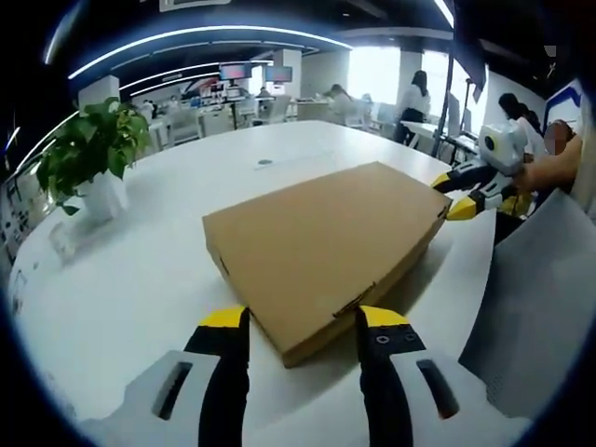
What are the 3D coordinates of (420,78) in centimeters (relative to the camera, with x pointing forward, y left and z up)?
(190.1, -166.9, 206.9)

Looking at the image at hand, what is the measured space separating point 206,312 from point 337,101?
11.244ft

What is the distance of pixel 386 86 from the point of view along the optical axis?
387.0 centimetres

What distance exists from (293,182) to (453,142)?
0.873 meters

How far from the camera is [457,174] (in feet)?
0.784

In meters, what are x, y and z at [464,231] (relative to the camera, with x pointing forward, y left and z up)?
(0.321, -0.343, -0.021)

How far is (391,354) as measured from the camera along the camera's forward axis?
0.061 metres

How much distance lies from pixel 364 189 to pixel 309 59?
23.718ft

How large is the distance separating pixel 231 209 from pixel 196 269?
123 millimetres

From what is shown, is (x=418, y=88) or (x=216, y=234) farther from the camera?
(x=418, y=88)

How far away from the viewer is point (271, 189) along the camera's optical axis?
42.2 centimetres

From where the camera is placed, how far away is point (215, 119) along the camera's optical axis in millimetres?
2473

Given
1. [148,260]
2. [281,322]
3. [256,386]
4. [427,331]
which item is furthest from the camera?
[148,260]

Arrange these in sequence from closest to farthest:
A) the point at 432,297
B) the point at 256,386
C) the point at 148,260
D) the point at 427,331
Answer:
the point at 256,386 → the point at 427,331 → the point at 432,297 → the point at 148,260

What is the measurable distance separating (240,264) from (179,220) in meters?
0.278

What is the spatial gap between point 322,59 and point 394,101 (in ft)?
9.300

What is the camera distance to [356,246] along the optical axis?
6.08 inches

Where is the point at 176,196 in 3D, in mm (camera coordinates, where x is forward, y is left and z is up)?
(397, 309, 59)

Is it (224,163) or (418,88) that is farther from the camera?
(418,88)

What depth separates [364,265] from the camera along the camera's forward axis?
13.8 centimetres

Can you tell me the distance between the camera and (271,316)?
0.104m

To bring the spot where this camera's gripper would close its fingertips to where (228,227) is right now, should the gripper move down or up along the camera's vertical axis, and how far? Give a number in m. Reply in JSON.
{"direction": "up", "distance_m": 0.045}

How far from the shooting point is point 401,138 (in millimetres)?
2327

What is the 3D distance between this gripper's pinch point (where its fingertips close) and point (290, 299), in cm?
1.2

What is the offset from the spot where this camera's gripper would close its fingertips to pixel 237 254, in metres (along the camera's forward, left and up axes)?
(0.020, 0.050, 0.025)

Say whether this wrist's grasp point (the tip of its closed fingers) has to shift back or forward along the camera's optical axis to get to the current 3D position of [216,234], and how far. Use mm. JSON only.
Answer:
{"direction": "forward", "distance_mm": 39}
